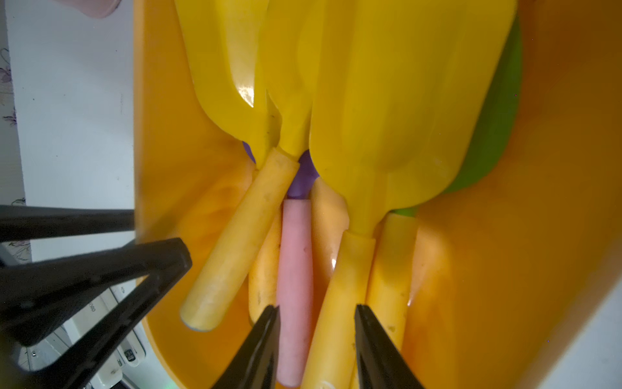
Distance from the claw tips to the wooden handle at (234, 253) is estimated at 5 cm.
